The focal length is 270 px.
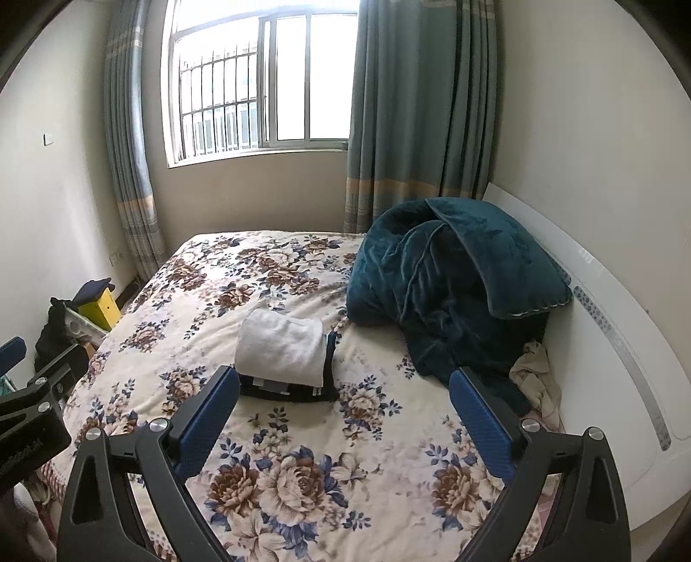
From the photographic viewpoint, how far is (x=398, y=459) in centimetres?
49.9

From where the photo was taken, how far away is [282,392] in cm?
62.5

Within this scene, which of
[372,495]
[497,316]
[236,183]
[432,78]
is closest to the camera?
[372,495]

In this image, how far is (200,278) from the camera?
41.76 inches

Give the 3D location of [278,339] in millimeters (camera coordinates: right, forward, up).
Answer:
(-165, 685, -121)

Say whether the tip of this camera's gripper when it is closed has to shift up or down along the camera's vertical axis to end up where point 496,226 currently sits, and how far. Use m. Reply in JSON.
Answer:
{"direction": "up", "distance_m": 0.264}

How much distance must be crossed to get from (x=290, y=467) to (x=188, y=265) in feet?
3.519

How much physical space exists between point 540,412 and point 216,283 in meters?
1.290

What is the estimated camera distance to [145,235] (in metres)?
1.545

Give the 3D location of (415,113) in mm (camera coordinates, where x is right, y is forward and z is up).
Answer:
(438, 1233, 1048)

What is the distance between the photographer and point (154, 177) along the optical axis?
143.1cm

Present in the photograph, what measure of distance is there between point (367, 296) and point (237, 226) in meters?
1.237

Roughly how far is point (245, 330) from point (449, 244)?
2.209 feet

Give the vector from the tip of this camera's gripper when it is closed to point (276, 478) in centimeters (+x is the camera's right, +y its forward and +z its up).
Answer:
(-13.8, 31.9, -35.6)

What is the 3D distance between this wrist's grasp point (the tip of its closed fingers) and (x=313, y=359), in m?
0.560

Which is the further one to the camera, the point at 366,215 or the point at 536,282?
the point at 366,215

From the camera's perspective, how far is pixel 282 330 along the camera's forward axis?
711 millimetres

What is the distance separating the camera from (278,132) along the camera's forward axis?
1.492 meters

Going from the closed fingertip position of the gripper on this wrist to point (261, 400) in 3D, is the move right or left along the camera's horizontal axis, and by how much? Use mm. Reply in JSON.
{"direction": "left", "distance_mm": 202}

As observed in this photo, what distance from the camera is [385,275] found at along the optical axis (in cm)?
84.6

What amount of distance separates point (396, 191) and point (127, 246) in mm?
2122

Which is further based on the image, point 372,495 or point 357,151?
point 357,151

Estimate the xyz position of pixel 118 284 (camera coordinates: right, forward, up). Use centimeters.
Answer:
(-178.1, 156.4, 7.8)

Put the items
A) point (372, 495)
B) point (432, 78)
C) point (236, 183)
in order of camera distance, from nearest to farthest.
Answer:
point (372, 495) < point (432, 78) < point (236, 183)

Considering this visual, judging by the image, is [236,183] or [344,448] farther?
[236,183]

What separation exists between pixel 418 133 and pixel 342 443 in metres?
1.598

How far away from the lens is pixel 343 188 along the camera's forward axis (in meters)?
1.509
